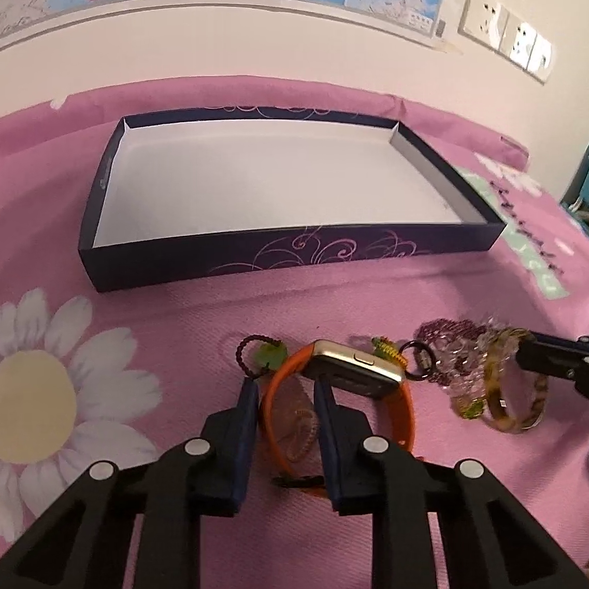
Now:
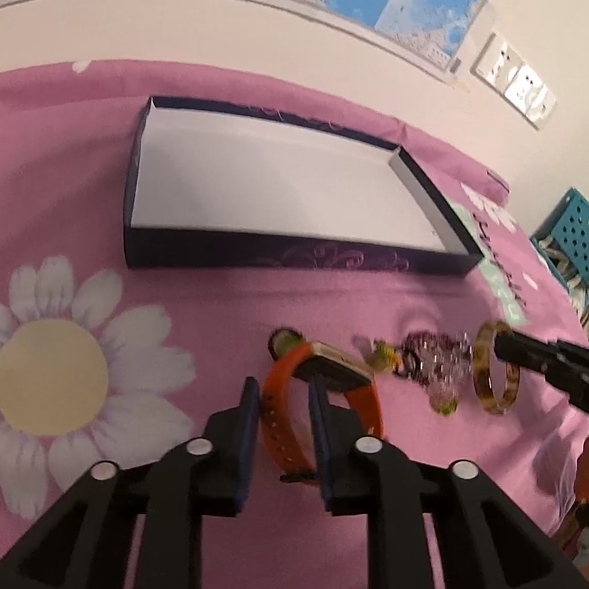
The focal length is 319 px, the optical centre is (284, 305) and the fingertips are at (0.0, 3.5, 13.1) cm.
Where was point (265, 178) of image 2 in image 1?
[245, 178]
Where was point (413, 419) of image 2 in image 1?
[433, 426]
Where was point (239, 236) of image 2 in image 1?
[209, 240]
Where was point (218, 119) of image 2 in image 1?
[194, 127]
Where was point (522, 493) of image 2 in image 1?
[568, 501]
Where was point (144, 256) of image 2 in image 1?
[111, 277]
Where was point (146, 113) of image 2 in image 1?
[119, 135]
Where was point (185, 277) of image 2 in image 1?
[154, 293]
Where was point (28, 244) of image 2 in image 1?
[9, 282]
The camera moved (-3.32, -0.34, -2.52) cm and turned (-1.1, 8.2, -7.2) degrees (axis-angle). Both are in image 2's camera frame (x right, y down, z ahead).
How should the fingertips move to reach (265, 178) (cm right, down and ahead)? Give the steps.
Same point in image 1: (245, 178)
Lens distortion: small
With the camera's turn undone = (245, 178) rotated by (1.1, -8.2, 7.2) degrees = (215, 161)
Parallax in x = 215 - 265 = -50 px
Pixels from centre = 215 - 284 = -69 px
Depth = (focal length × move right - pixels from centre × move ahead) / parallax = (319 × (-3.32) - (-69) × (-2.52)) / (-50) = (-1059.08 - 173.88) / (-50) = -1232.96 / (-50) = 24.7 cm
Right of the camera ≈ -1.5 cm
Down from the camera ≈ -10.3 cm
From the fingertips = (right, down, depth) - fingertips = (-1.5, -10.3, 24.7) - (0.0, 3.5, 13.1) = (-1.5, -13.8, 11.6) cm
Between the fingers? no
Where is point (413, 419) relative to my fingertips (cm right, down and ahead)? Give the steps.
Same point in image 1: (433, 426)
Lens distortion: significant, but it mostly cancels in the depth
With the camera's turn undone = (433, 426) rotated by (1.1, -8.2, 7.2) degrees = (365, 427)
Parallax in x = 365 - 413 = -48 px
Pixels from centre = 365 - 284 = 81 px
Depth = (focal length × move right - pixels from centre × move ahead) / parallax = (319 × (-3.32) - 81 × (-2.52)) / (-48) = (-1059.08 - (-204.12)) / (-48) = -854.96 / (-48) = 17.8 cm
Right of the camera ≈ 8.0 cm
Down from the camera ≈ 7.1 cm
From the fingertips = (right, down, depth) - fingertips = (8.0, 7.1, 17.8) - (0.0, 3.5, 13.1) = (8.0, 3.6, 4.7) cm
Between the fingers? no
